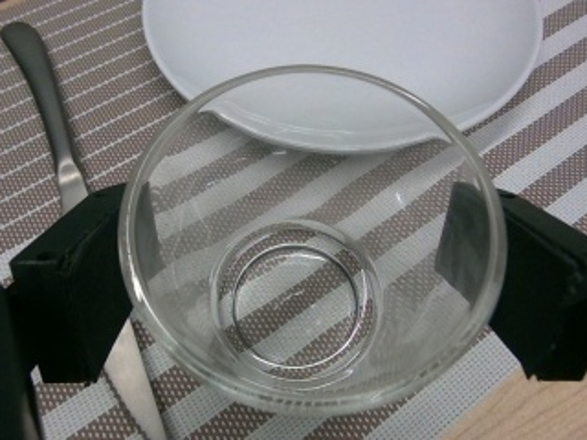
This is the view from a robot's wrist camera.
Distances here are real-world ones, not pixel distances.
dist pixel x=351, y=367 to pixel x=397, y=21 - 180 millimetres
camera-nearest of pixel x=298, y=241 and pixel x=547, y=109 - Pixel x=298, y=241
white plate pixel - x=345, y=44
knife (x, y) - x=54, y=120
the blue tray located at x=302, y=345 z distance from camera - No blue tray in this image
